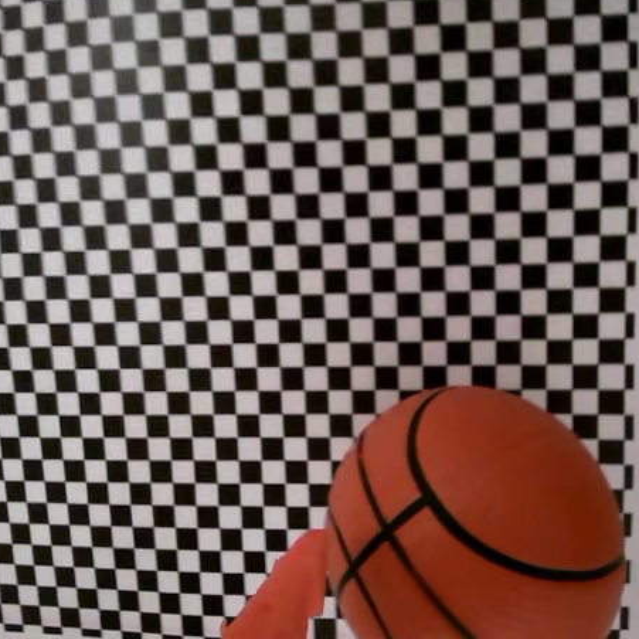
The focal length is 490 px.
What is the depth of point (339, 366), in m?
0.132
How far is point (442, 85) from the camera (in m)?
0.124
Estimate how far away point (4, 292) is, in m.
0.136
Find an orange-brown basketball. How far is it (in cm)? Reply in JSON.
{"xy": [475, 524], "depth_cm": 7.9}
